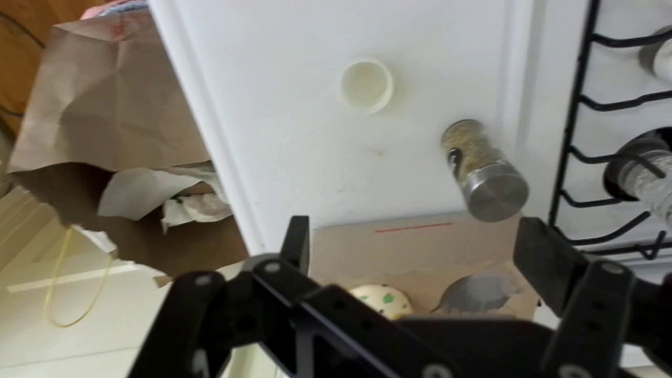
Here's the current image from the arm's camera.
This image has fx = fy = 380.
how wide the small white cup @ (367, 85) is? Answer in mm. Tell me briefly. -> To grasp the small white cup @ (367, 85), the gripper must open about 45 mm.
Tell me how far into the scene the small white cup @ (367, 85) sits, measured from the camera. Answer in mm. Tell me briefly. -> From where the picture was taken, the small white cup @ (367, 85) is about 324 mm away.
